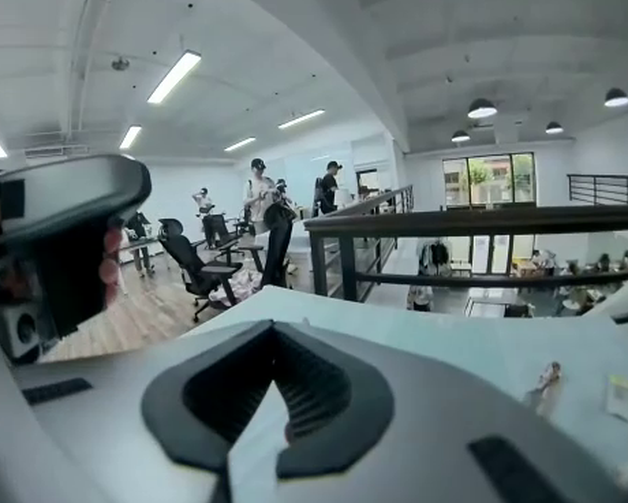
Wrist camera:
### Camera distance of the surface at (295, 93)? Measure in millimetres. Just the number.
4042

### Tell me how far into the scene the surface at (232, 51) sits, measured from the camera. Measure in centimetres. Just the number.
218

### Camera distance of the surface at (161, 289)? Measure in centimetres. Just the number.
297

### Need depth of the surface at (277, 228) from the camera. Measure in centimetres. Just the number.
128

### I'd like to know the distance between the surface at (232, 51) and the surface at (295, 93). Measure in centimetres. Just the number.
213

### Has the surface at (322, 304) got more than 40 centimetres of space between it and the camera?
yep

